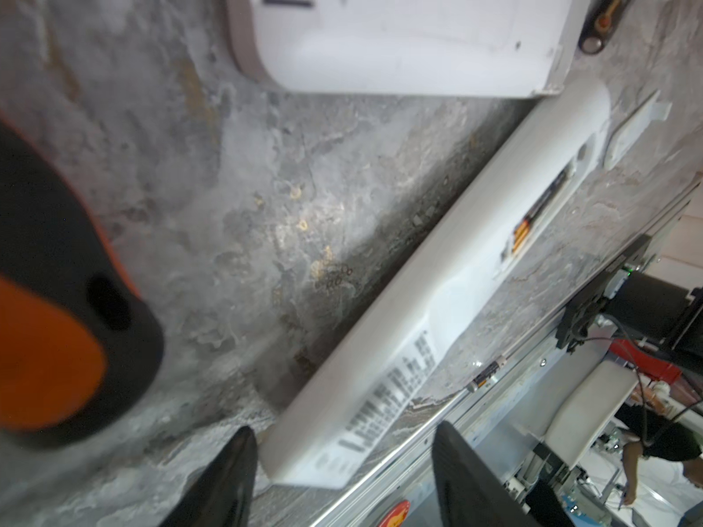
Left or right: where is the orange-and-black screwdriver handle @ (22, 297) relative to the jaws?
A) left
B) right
A
